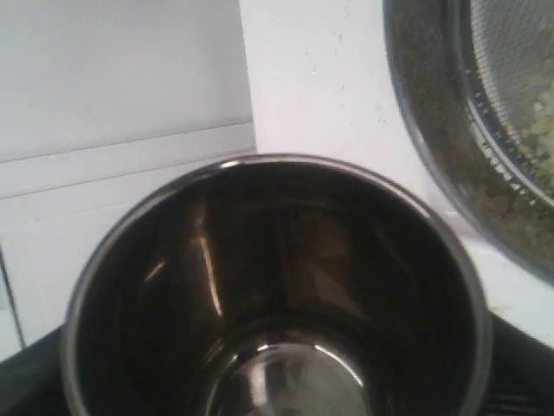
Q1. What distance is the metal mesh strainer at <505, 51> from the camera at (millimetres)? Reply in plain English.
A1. The camera's distance to the metal mesh strainer at <505, 51> comes out to 202 millimeters.

